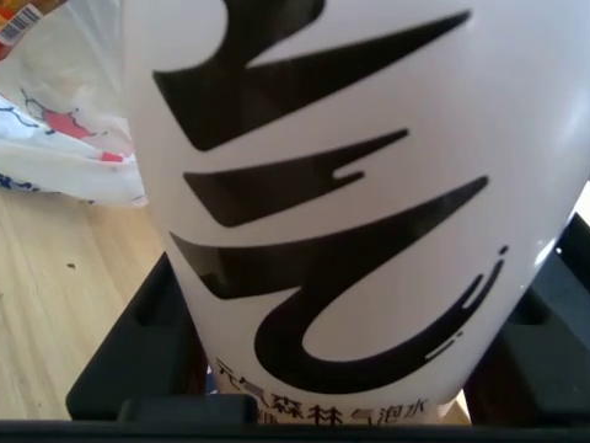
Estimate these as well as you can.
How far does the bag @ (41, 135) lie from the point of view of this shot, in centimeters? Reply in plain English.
The bag @ (41, 135) is at a depth of 21.8 centimeters.

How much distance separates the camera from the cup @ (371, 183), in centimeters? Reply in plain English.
The depth of the cup @ (371, 183) is 5.1 centimeters.

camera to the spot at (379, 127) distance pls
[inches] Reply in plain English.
The spot at (379, 127) is at a depth of 1.9 inches.

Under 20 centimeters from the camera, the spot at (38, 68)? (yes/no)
no

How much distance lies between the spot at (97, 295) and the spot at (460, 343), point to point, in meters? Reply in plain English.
The segment joining the spot at (97, 295) and the spot at (460, 343) has a length of 0.241 meters.

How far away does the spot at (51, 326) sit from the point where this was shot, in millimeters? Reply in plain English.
Measured from the camera, the spot at (51, 326) is 203 millimeters away.

